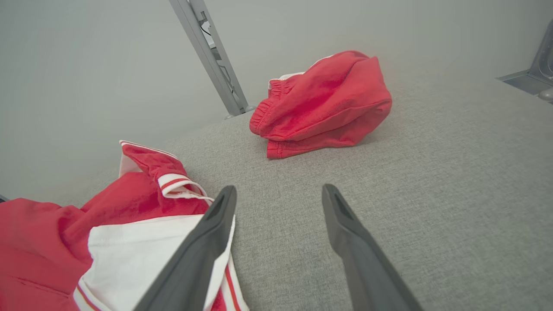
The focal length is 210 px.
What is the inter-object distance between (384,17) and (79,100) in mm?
847

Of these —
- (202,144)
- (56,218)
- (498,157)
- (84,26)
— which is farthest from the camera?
(84,26)

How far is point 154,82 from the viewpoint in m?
0.570

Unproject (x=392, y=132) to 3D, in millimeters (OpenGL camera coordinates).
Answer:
(120, 23, -217)

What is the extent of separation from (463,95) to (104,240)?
1.268ft

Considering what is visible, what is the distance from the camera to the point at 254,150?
25.9 centimetres

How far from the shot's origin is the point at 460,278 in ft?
0.388

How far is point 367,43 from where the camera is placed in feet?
1.876

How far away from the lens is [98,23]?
1.537 feet

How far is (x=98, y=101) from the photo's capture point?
0.581 m

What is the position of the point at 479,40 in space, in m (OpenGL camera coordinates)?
(0.591, 0.332, -0.585)

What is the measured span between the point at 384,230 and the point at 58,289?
11.04 inches

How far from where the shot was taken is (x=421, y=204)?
6.07 inches

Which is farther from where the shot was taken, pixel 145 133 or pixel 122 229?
pixel 145 133

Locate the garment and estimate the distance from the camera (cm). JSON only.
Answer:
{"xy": [142, 242], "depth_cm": 17.2}

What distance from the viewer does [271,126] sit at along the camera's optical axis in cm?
22.2

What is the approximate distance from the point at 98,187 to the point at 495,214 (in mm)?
458
